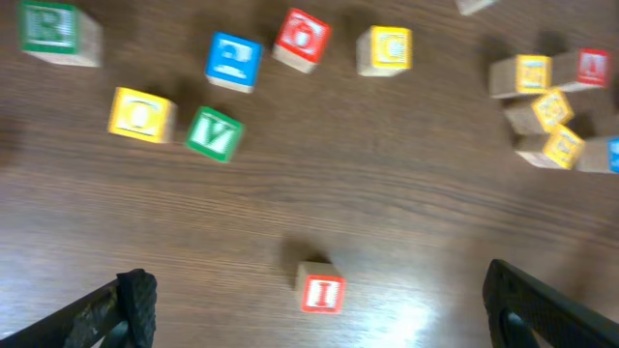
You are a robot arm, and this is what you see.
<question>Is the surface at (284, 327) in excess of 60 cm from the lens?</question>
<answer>no</answer>
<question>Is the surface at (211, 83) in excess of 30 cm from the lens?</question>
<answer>no</answer>
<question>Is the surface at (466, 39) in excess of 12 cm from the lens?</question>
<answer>yes</answer>
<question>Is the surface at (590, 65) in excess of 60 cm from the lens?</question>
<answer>no</answer>
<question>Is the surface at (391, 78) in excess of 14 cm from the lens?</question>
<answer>yes</answer>
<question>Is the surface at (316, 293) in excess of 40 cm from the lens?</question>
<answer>no</answer>
